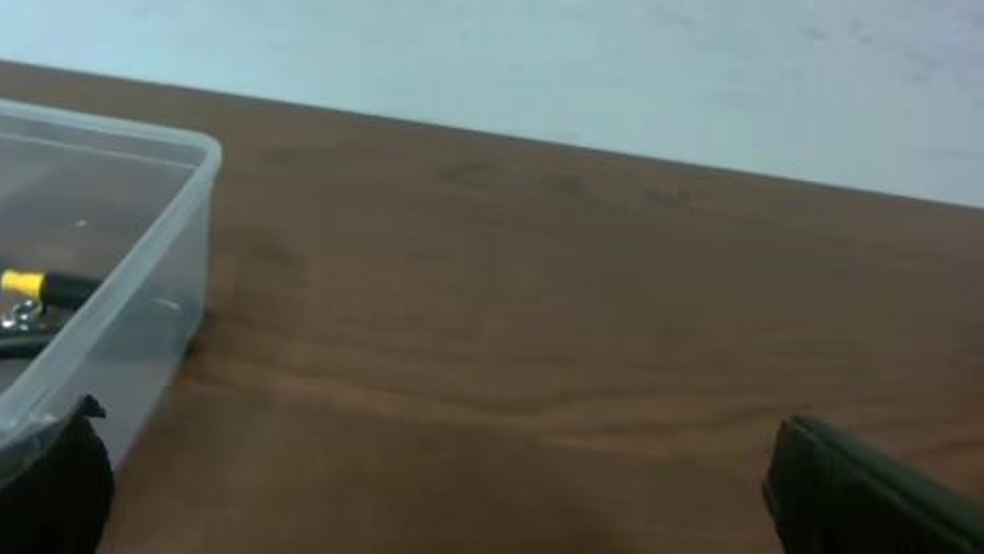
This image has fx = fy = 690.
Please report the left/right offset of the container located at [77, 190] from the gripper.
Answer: 17.6 cm to the left
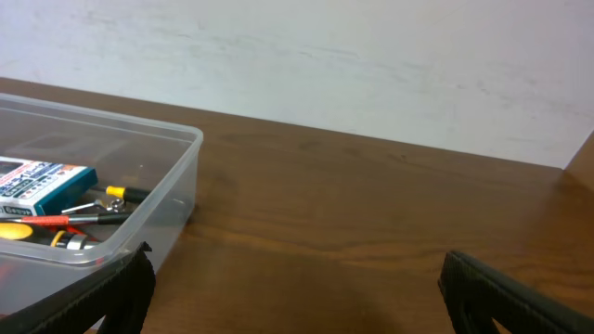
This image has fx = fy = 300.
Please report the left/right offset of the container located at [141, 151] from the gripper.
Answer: 17.4 cm to the left
